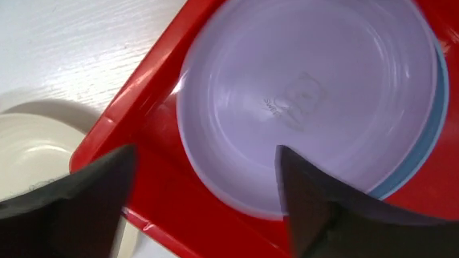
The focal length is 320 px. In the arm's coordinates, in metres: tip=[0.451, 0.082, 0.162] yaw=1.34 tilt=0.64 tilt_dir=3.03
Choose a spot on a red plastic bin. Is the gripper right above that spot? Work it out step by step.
Red plastic bin: pixel (186, 231)
Spot straight below the gripper: (221, 108)
Offset right in the picture ~ -0.026 m
Offset up in the picture ~ -0.096 m
Picture right, in the arm's axes = (cos(yaw), sin(yaw)) = (cos(1.34), sin(1.34)) = (0.229, 0.973)
Picture up, in the arm's axes = (-sin(yaw), cos(yaw)) = (-0.973, 0.229)
Move = offset right * picture right + offset up * picture up = -0.026 * (0.229, 0.973) + (-0.096) * (-0.973, 0.229) = (0.087, -0.047) m
New position = tip + move = (0.451, 0.082) + (0.087, -0.047) = (0.538, 0.035) m
Distance to move = sqrt(0.087**2 + (-0.047)**2) = 0.099 m
Lined up (within 0.02 m)? 0.099 >= 0.02, so no
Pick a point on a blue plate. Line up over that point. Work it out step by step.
Blue plate: pixel (436, 126)
Spot straight below the gripper: (221, 108)
Offset right in the picture ~ 0.167 m
Offset up in the picture ~ -0.012 m
Picture right, in the arm's axes = (cos(yaw), sin(yaw)) = (cos(1.34), sin(1.34)) = (0.229, 0.973)
Picture up, in the arm's axes = (-sin(yaw), cos(yaw)) = (-0.973, 0.229)
Move = offset right * picture right + offset up * picture up = 0.167 * (0.229, 0.973) + (-0.012) * (-0.973, 0.229) = (0.050, 0.160) m
New position = tip + move = (0.451, 0.082) + (0.050, 0.160) = (0.501, 0.242) m
Distance to move = sqrt(0.050**2 + 0.160**2) = 0.168 m
Lined up before the move (within 0.02 m)? 0.168 >= 0.02, so no
